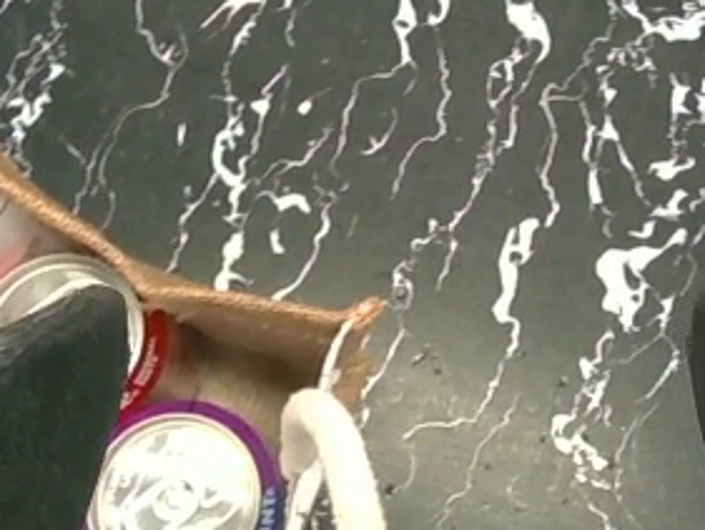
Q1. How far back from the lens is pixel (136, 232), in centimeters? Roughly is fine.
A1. ~46 cm.

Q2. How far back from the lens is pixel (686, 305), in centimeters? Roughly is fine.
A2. ~46 cm.

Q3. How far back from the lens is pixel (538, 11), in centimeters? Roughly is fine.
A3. ~49 cm.

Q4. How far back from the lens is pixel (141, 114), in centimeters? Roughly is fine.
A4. ~48 cm.

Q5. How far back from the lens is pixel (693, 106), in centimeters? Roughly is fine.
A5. ~48 cm.

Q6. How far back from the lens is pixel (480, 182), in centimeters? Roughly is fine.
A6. ~47 cm.

